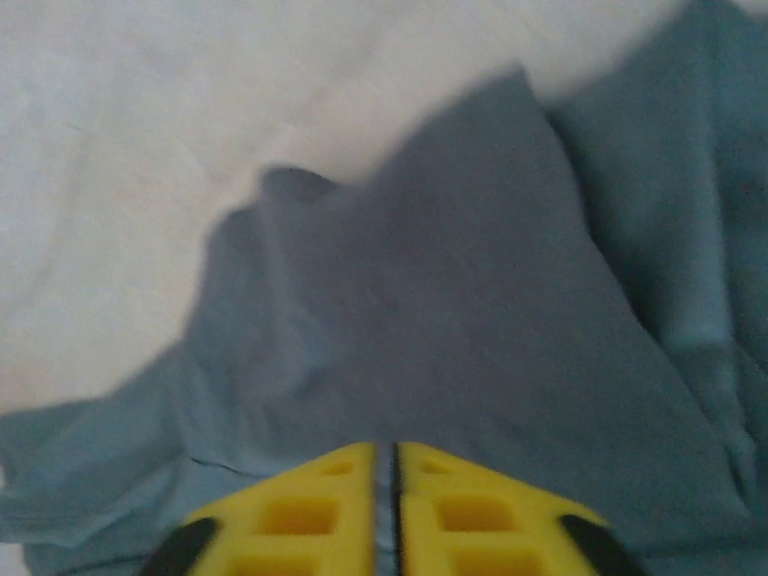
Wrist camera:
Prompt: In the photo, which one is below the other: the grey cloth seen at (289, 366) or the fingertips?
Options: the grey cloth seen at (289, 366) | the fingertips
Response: the fingertips

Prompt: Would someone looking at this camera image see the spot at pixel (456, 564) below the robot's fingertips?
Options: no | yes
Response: yes

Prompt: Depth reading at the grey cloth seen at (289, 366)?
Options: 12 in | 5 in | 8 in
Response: 8 in

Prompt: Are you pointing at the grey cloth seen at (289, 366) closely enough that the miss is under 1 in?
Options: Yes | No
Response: No

